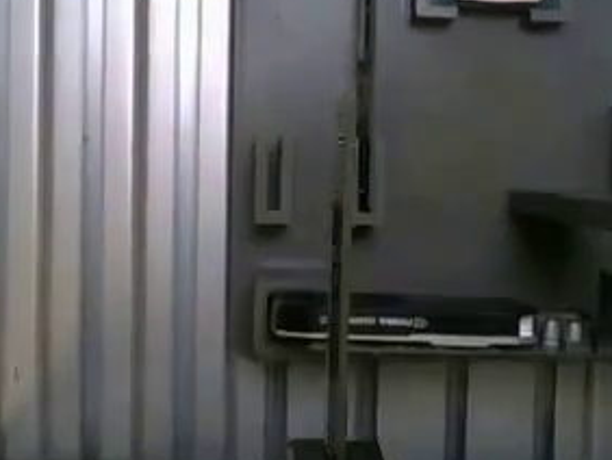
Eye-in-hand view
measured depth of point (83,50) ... 14.0 inches.
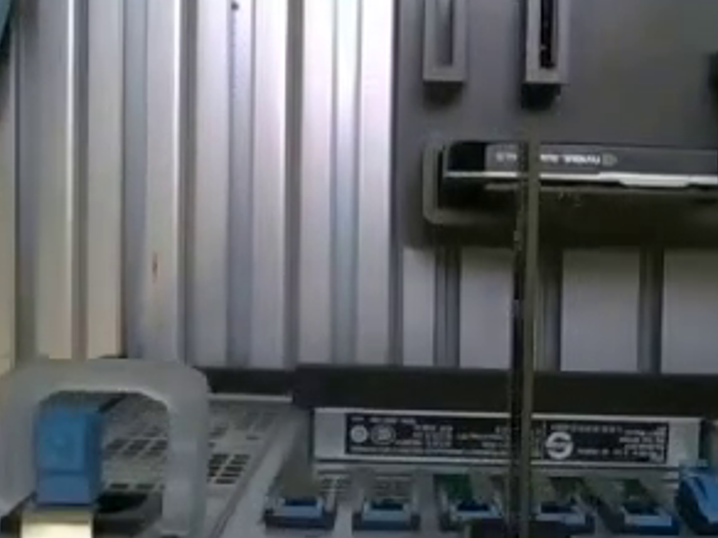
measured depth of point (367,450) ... 14.1 inches.
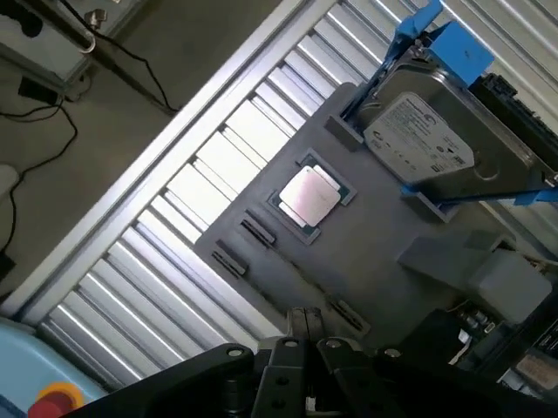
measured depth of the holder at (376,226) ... 12.1 inches.
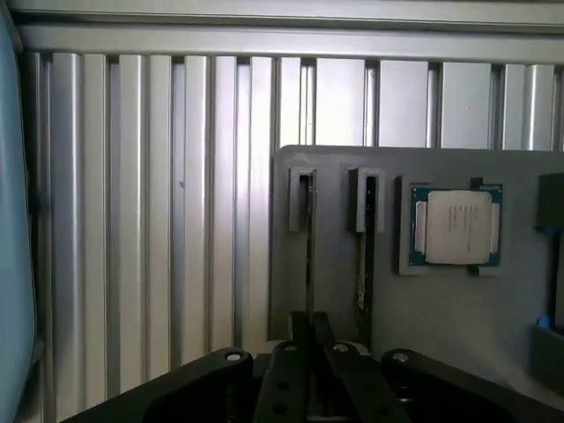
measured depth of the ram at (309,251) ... 8.2 inches.
